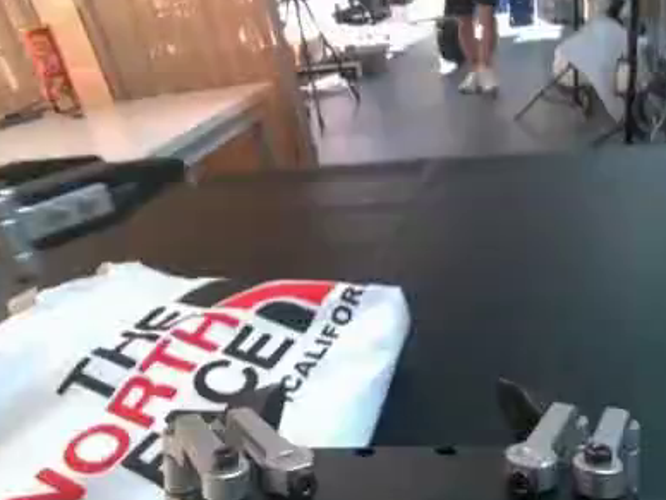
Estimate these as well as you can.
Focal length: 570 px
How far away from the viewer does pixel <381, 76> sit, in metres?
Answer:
approx. 5.39 m
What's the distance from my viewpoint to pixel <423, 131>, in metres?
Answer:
approx. 3.63 m
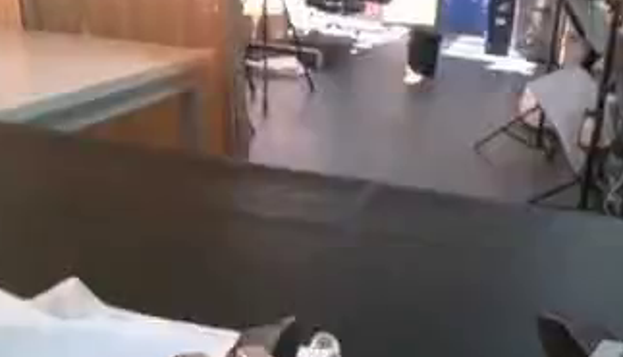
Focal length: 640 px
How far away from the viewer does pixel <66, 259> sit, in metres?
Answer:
approx. 0.48 m
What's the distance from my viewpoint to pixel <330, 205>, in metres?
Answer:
approx. 0.58 m
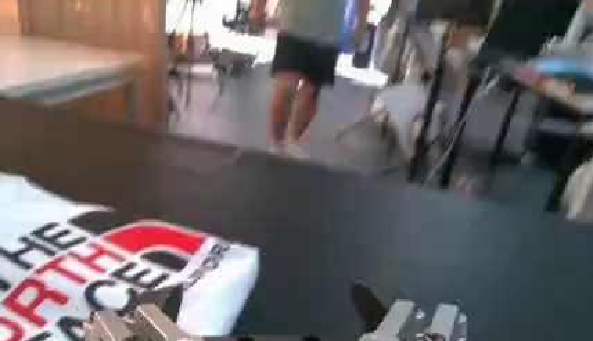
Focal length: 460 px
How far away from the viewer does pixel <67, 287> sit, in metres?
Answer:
approx. 0.29 m
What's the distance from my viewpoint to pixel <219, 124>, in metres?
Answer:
approx. 3.63 m
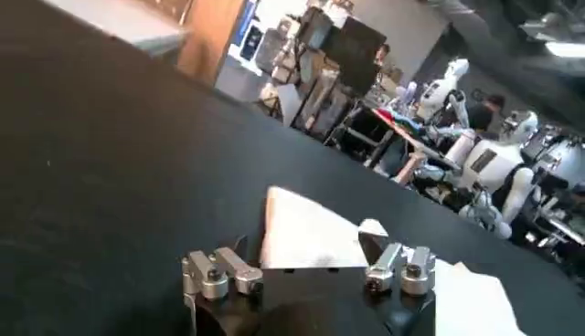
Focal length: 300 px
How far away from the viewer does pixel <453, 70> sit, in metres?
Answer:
approx. 2.86 m
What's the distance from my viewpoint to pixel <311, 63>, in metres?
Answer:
approx. 3.85 m
